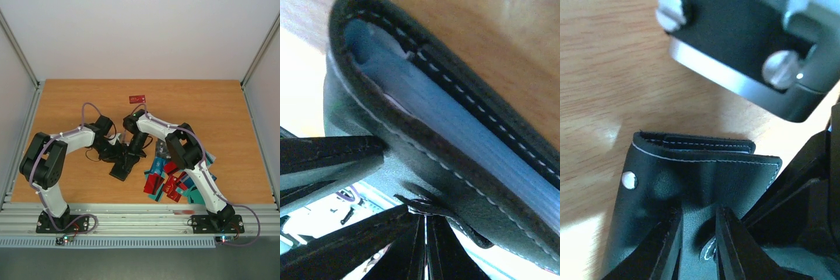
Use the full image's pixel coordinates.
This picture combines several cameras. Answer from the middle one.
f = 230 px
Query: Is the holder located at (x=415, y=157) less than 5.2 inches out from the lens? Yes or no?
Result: yes
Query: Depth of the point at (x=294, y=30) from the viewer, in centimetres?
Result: around 7 centimetres
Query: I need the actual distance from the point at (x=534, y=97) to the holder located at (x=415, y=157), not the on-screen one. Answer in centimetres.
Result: around 3 centimetres
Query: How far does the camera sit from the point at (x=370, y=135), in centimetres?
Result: around 6 centimetres
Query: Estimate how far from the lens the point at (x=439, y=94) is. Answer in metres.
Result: around 0.05 metres
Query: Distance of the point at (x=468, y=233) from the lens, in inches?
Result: around 3 inches
